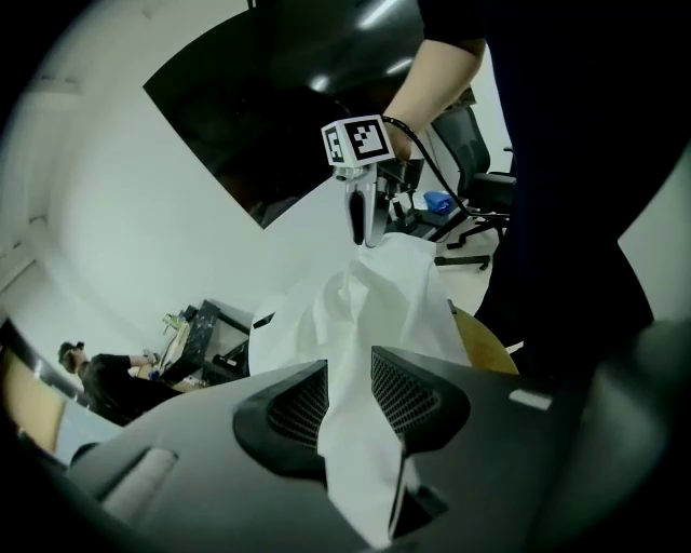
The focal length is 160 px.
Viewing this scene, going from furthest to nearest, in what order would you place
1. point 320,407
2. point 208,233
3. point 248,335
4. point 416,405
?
point 248,335 > point 208,233 > point 320,407 > point 416,405

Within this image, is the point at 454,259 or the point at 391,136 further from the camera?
the point at 454,259

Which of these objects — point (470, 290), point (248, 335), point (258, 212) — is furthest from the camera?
point (248, 335)

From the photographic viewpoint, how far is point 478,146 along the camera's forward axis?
79.8cm

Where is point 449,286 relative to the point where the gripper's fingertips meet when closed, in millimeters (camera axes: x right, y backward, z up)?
(721, -949, -55)

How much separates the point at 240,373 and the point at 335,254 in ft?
3.876

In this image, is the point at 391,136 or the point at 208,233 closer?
the point at 391,136

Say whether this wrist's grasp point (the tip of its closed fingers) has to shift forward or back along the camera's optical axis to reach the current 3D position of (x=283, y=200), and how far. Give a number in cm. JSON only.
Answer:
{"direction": "forward", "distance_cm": 37.8}

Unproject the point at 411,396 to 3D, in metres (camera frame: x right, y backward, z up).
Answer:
(0.033, -0.069, -0.064)

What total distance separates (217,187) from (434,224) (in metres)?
1.144

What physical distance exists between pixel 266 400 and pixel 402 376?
2.63 inches

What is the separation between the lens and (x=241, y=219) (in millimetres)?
845

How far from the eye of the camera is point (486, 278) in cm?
95.0

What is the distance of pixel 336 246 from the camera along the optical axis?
114.4 cm

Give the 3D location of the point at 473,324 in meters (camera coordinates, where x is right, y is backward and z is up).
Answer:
(0.256, -0.277, -0.108)

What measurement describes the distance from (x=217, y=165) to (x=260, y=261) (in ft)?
2.410

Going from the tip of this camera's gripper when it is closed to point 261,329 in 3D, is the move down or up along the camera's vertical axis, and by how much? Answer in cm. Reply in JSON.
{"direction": "down", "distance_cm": 34.2}

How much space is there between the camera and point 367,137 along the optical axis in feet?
0.556

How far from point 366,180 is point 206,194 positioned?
39.46 inches

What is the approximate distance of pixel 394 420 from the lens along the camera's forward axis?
8.3 cm

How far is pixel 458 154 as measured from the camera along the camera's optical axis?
0.779m

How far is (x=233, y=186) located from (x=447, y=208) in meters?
0.868

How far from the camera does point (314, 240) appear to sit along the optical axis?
1068mm

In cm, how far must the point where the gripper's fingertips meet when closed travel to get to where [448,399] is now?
6.9

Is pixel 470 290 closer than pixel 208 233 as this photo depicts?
No

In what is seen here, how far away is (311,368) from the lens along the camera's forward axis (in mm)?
90

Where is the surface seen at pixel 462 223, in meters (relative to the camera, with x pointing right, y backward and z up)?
(1.119, -1.370, 0.476)
